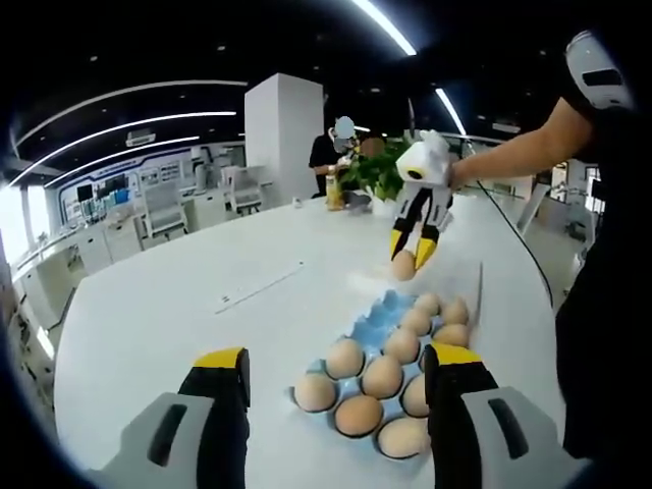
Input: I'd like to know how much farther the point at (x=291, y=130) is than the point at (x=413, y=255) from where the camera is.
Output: Around 2516 millimeters, I think.
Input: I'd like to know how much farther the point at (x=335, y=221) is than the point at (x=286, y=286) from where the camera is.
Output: Around 414 millimeters, I think.
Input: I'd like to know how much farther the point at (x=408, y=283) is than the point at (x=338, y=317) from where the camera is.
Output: Around 69 millimeters, I think.
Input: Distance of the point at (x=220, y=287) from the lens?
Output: It's 410 millimeters away.
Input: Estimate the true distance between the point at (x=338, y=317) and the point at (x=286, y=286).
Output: It's about 137 millimeters.
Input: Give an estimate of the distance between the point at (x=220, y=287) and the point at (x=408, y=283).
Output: Close to 384 millimeters.
